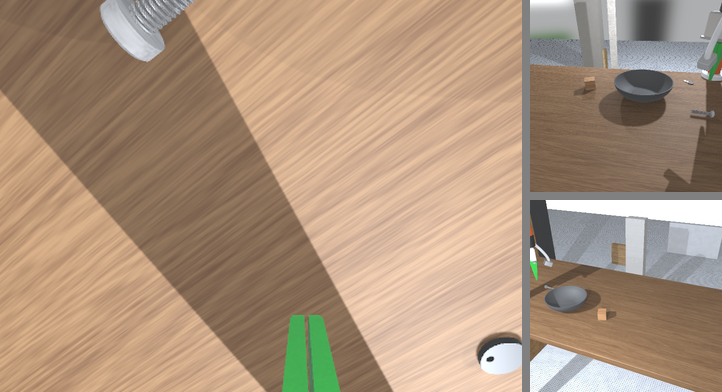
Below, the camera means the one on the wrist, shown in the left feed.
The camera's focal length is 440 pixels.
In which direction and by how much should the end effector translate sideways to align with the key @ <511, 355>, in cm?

10.4 centimetres to the right.

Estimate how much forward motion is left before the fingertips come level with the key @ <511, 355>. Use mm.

87 millimetres.

